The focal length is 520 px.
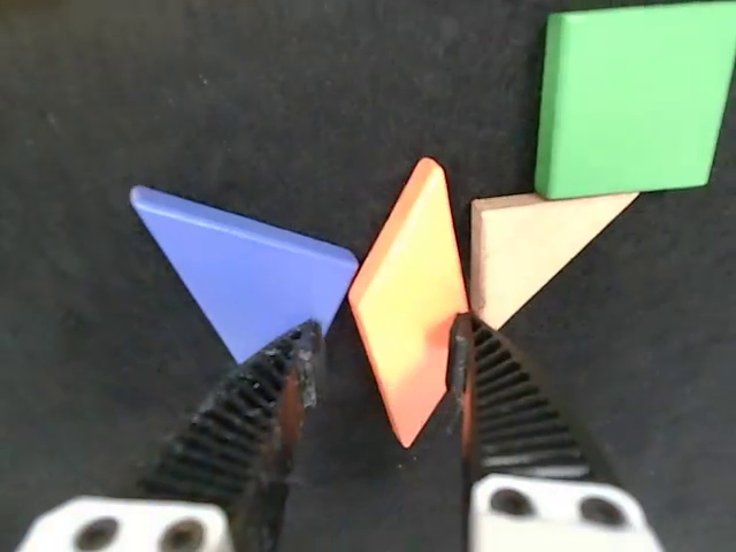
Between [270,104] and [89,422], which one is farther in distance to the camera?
[89,422]

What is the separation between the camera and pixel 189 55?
0.313 feet

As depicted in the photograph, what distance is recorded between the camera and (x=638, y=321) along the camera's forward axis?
14.1 cm

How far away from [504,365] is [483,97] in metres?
0.05

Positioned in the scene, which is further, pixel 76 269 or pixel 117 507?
pixel 76 269

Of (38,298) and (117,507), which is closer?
(117,507)

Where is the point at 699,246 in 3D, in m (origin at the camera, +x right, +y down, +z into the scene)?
(0.086, -0.005, 0.133)

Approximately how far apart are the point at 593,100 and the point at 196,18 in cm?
7.5

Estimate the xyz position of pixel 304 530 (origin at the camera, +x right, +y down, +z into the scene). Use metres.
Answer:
(-0.017, 0.080, 0.161)

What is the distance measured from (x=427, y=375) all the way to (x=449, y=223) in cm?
4.1

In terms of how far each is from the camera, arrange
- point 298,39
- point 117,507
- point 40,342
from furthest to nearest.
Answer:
point 40,342
point 298,39
point 117,507

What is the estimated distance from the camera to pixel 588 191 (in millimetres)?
108

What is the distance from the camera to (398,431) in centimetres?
13.9

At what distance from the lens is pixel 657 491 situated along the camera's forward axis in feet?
0.59

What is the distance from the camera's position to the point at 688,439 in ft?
0.55

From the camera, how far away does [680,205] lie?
0.13 metres

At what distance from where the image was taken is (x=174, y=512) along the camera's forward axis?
0.07 metres

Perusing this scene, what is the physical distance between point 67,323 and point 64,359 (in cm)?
1.0

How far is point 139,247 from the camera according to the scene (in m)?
0.11

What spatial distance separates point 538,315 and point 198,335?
8.5 cm

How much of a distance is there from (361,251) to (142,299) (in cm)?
5.0

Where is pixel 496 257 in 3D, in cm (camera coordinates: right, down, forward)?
(3.0, -0.2, 11.5)

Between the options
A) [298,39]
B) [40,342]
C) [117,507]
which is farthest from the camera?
[40,342]
